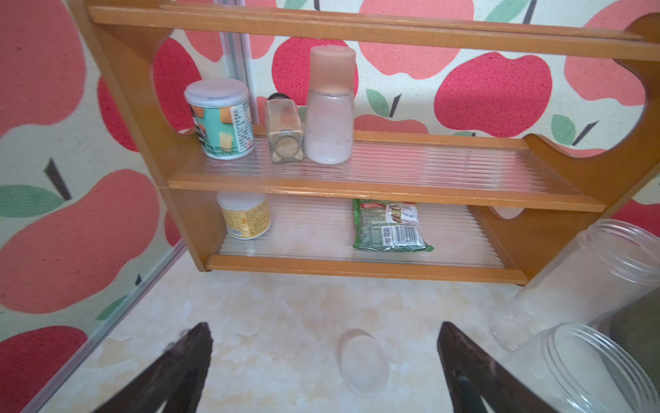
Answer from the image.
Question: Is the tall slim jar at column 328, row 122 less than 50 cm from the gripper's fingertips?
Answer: yes

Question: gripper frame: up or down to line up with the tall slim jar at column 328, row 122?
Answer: up

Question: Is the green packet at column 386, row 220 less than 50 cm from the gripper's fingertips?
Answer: yes

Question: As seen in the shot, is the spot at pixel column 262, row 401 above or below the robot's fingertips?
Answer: below

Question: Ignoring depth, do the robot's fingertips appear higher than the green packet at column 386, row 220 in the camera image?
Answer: no

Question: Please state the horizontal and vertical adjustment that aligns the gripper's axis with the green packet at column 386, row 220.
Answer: right: 10.0 cm, down: 10.8 cm

